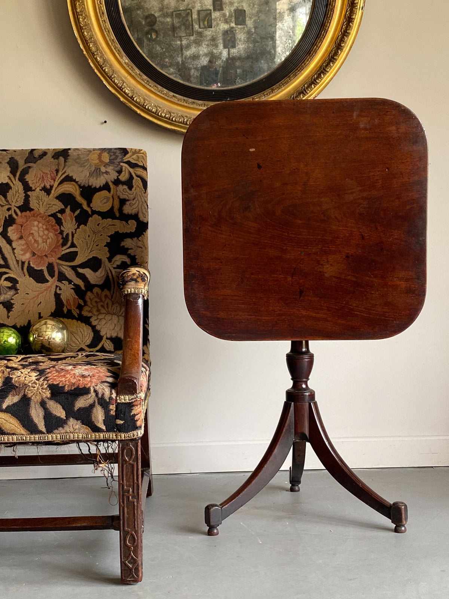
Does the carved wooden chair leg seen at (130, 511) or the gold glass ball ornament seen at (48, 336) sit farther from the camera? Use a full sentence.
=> Between the carved wooden chair leg seen at (130, 511) and the gold glass ball ornament seen at (48, 336), the object deeper in the scene is the gold glass ball ornament.
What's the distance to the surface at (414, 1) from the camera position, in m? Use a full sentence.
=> The camera is separated from the surface at (414, 1) by 2.702 metres.
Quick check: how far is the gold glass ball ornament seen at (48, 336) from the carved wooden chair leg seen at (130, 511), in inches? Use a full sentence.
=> distance from the gold glass ball ornament seen at (48, 336) to the carved wooden chair leg seen at (130, 511) is roughly 22.3 inches
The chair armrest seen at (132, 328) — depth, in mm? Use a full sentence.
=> The chair armrest seen at (132, 328) has a depth from the camera of 2087 millimetres.
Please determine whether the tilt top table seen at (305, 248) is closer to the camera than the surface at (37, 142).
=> yep
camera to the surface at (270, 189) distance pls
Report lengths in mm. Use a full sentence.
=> The distance between the lens and the surface at (270, 189) is 2146 millimetres.
